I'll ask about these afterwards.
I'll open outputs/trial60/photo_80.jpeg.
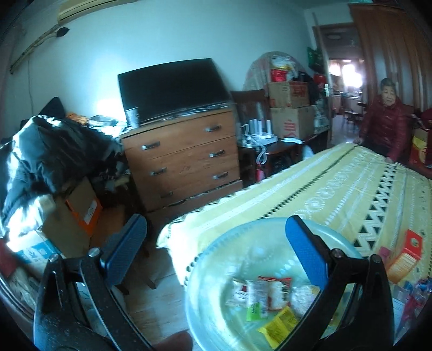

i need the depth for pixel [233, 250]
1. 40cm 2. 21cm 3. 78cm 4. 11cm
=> 1
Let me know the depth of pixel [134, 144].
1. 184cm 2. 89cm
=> 2
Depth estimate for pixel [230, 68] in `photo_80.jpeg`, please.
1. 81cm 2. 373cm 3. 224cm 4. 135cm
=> 4
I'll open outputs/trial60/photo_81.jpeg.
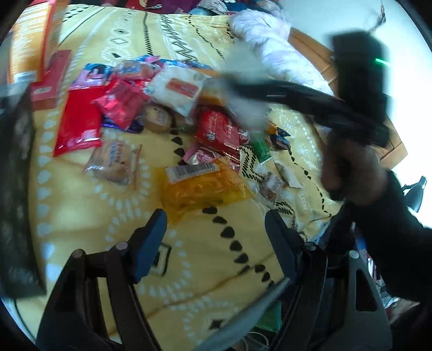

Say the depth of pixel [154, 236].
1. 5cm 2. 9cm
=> 2
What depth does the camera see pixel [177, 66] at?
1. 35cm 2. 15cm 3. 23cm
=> 3
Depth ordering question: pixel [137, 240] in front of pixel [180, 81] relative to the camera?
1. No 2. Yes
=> 2
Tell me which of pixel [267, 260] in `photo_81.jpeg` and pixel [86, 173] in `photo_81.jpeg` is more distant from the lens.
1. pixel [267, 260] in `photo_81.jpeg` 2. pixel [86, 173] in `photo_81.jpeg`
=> 1
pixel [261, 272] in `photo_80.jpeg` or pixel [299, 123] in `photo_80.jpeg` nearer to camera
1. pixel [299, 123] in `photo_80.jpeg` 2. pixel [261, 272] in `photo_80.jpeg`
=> 2
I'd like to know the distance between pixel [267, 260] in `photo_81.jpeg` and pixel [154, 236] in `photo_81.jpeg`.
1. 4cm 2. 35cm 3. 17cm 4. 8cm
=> 3
